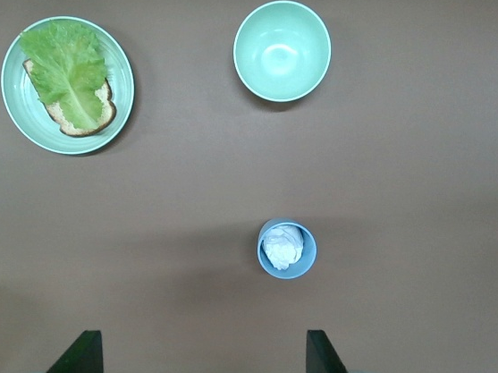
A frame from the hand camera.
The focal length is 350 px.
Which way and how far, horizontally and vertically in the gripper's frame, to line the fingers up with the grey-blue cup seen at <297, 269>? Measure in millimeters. 109 right, 55 down
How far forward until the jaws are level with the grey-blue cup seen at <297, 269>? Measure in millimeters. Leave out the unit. 323
